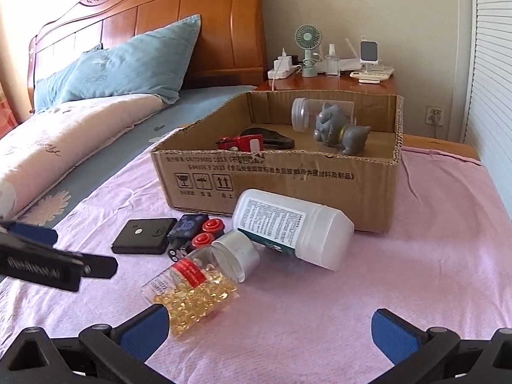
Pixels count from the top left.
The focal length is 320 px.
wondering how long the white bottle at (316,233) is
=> about 93 mm
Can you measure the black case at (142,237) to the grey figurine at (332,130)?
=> about 257 mm
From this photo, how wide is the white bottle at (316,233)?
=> about 41 mm
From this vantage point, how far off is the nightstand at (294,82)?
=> about 1027 mm
